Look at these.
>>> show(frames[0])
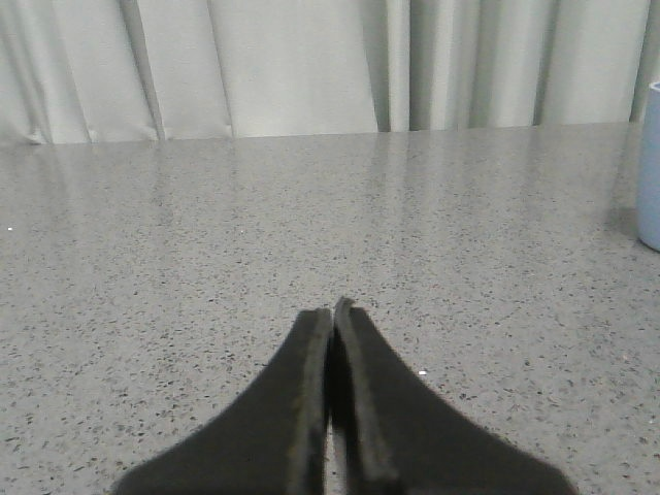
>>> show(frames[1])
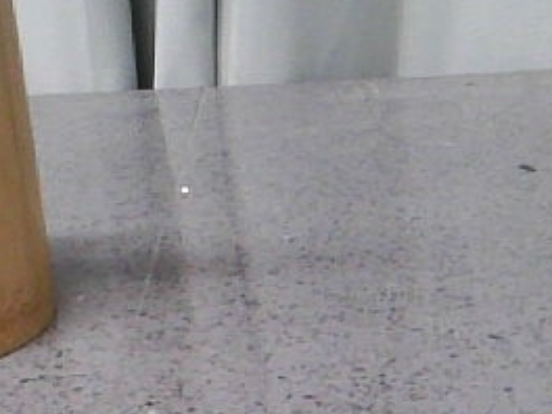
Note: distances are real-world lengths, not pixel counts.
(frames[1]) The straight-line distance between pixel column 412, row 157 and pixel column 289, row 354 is 212 mm.
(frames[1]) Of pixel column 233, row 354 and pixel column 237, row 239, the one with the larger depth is pixel column 237, row 239.
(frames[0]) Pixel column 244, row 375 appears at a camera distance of 236 mm.
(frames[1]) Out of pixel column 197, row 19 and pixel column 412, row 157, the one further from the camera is pixel column 197, row 19.
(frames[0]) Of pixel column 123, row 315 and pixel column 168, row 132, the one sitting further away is pixel column 168, row 132.
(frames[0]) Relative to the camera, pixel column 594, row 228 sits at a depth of 377 mm.
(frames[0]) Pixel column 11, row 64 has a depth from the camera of 620 mm.
